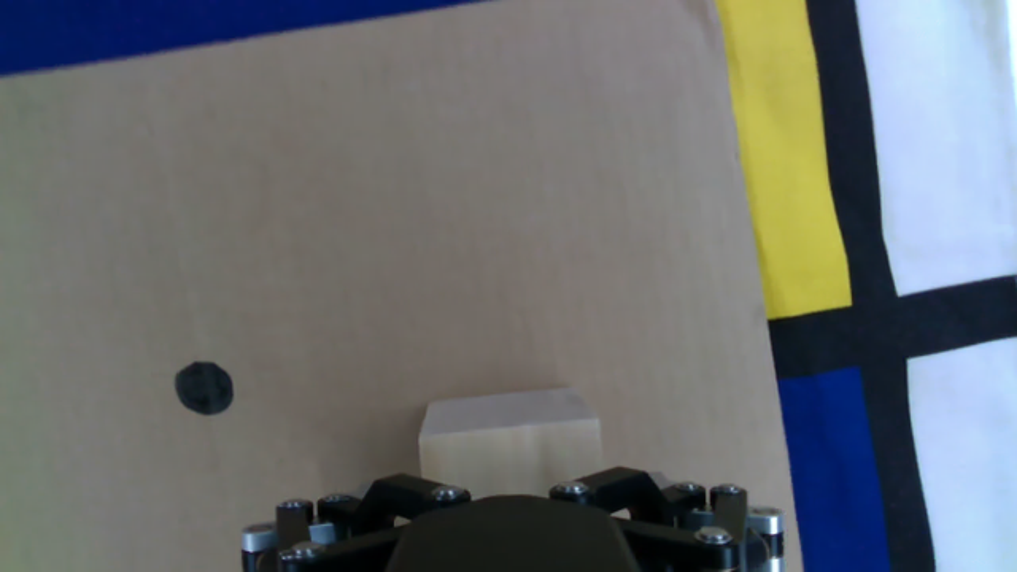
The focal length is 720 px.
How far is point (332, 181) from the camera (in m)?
0.29
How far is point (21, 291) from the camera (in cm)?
28.1
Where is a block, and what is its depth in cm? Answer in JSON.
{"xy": [510, 444], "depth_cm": 23.2}
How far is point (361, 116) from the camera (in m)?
0.29
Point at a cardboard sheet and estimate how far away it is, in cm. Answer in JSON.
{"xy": [401, 212], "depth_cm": 29.0}
